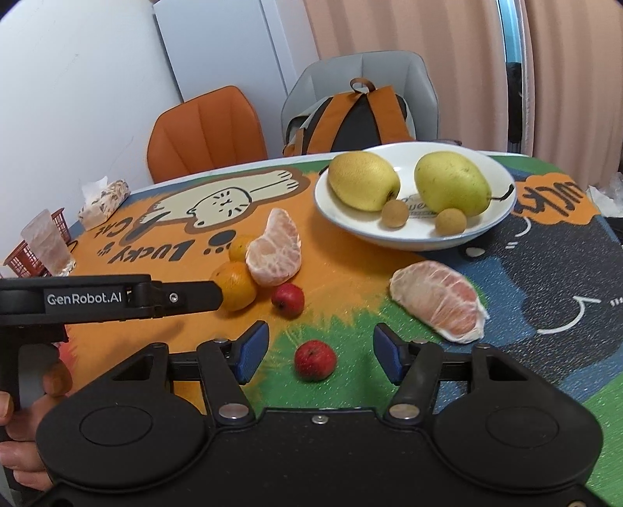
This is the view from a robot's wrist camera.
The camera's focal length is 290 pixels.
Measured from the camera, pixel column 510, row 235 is 23.6 cm away.
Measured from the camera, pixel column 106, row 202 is 54.1 cm away.
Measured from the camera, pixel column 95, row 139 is 72.2 cm away.
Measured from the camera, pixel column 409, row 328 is 19.3 cm away.
